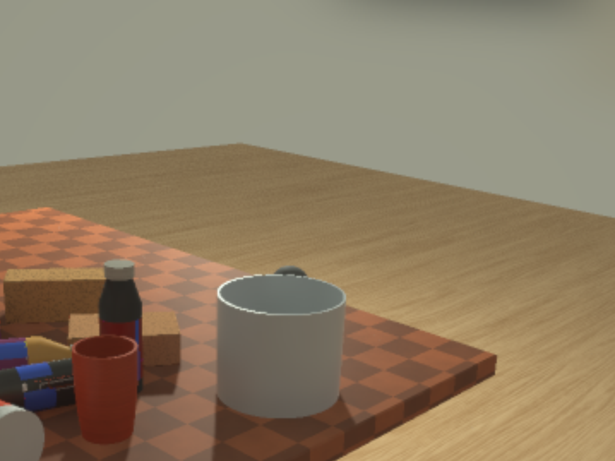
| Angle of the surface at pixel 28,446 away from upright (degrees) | 0 degrees |
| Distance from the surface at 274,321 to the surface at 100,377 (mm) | 170 mm |
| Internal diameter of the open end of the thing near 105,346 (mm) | 53 mm |
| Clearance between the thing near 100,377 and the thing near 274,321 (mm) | 96 mm |
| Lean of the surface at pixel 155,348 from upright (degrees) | 0 degrees |
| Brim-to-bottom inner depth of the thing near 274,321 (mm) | 104 mm |
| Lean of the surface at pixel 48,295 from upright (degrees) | 0 degrees |
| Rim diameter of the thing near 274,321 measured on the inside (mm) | 128 mm |
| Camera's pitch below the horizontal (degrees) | 14 degrees |
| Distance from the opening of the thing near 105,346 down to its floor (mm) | 85 mm |
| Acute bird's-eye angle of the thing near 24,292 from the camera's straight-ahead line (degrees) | 77 degrees |
